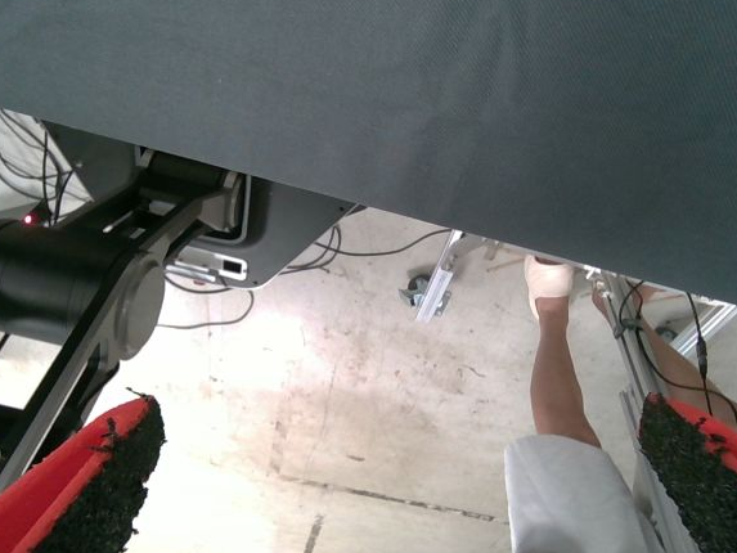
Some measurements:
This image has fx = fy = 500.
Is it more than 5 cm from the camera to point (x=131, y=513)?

yes

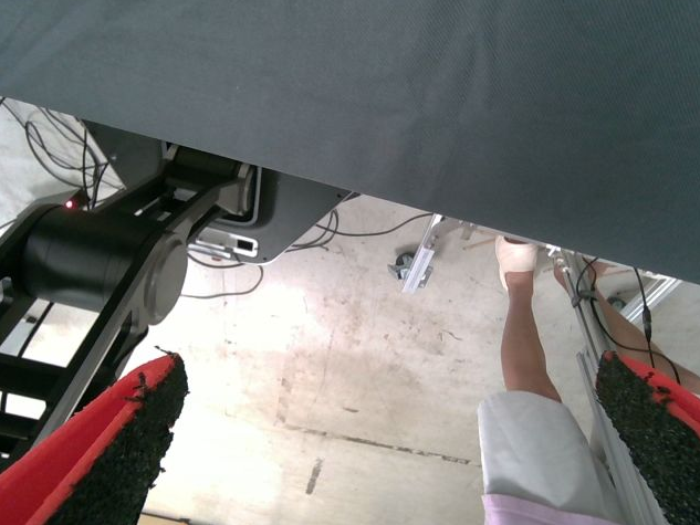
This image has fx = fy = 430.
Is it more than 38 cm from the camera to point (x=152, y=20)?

no

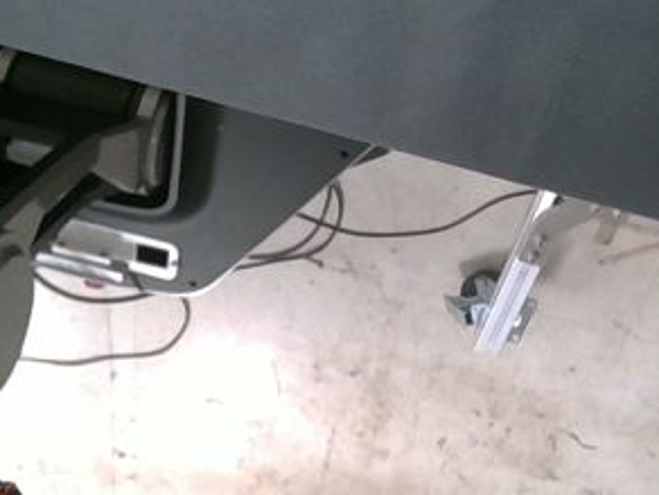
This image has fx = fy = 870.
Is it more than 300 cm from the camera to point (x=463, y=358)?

no

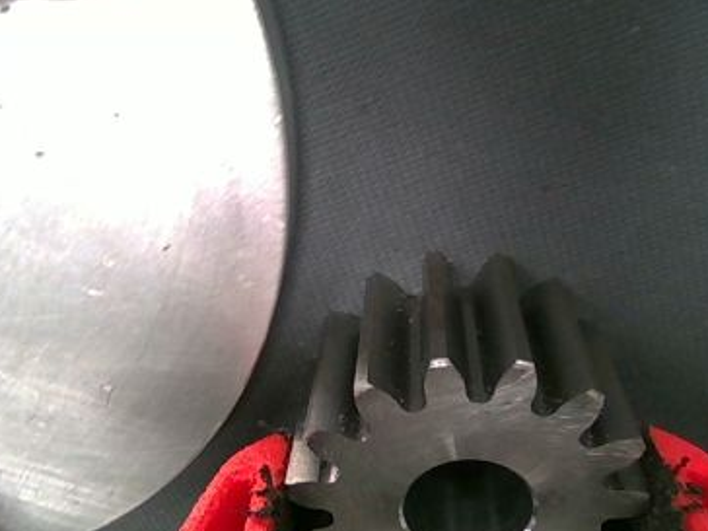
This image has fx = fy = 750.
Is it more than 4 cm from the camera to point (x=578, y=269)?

yes

